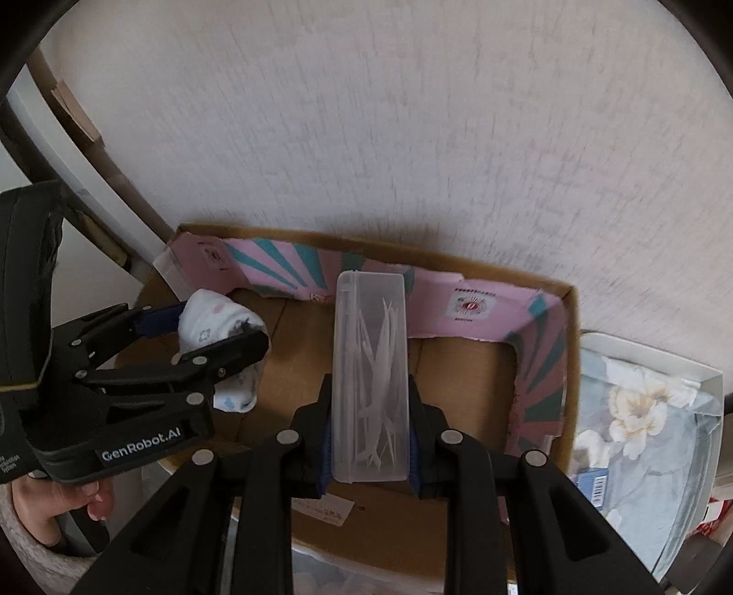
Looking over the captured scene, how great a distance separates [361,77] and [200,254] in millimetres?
202

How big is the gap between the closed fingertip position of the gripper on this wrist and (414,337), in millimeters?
91

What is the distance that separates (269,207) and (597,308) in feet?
0.72

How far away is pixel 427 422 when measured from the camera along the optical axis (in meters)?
0.09

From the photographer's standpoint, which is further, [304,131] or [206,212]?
[206,212]

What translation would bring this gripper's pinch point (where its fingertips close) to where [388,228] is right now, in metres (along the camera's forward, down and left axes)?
(0.015, -0.079, -0.010)

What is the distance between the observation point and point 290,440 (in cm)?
7.3

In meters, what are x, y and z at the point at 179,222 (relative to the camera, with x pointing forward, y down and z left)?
(0.189, -0.073, 0.159)

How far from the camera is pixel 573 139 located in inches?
2.52

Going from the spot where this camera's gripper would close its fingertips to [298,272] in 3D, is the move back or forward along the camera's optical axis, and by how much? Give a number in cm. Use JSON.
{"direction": "forward", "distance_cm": 7.3}

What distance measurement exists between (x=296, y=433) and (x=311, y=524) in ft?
0.25

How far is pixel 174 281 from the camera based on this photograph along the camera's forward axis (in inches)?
7.91

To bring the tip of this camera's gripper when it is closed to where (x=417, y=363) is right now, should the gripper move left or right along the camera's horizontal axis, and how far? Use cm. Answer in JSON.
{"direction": "right", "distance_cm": 3.6}

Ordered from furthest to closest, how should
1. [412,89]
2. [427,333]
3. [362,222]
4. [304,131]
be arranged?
1. [427,333]
2. [362,222]
3. [304,131]
4. [412,89]

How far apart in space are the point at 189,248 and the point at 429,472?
23.6cm

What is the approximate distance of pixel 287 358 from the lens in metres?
0.23

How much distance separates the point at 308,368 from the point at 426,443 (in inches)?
6.41

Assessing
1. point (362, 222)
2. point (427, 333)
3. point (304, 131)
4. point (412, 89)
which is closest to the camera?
point (412, 89)

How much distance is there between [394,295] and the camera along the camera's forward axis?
0.11 meters

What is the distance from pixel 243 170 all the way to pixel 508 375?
223 mm

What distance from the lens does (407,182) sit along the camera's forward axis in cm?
11.2

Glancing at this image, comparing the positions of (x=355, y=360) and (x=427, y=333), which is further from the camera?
(x=427, y=333)

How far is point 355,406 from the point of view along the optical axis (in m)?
0.09

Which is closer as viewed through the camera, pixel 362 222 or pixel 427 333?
pixel 362 222

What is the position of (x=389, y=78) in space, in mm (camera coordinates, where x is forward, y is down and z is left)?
(70, -77, -7)

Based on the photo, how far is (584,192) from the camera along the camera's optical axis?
0.262ft

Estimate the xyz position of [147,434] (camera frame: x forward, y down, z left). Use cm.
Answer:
(7.5, 4.8, 8.5)
